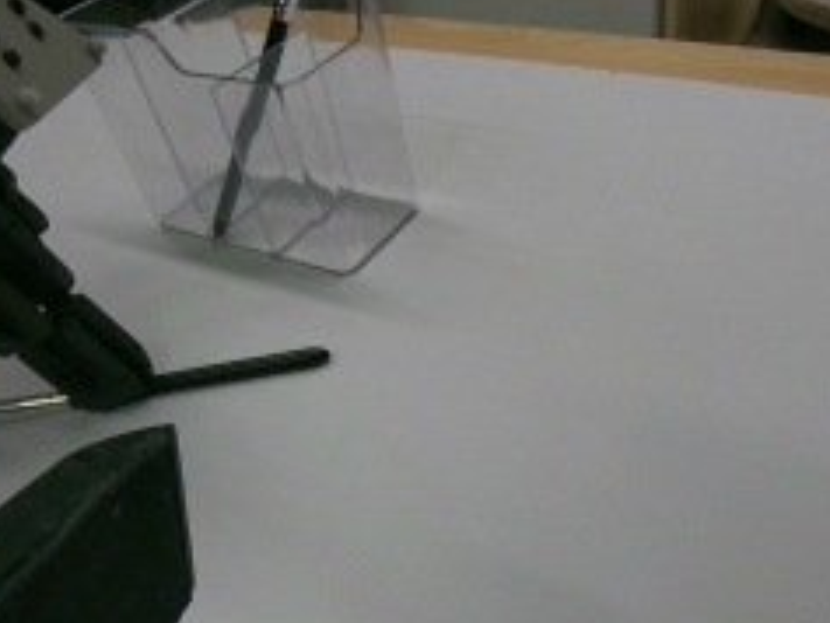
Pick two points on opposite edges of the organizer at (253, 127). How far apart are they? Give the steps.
Physical size ≈ 13.2 cm
Edge pixels: (110, 129), (400, 129)
Apparent size = 400 - 110 = 290 px
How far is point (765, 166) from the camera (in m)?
0.344
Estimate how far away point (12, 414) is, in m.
0.296
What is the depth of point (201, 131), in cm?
30.8
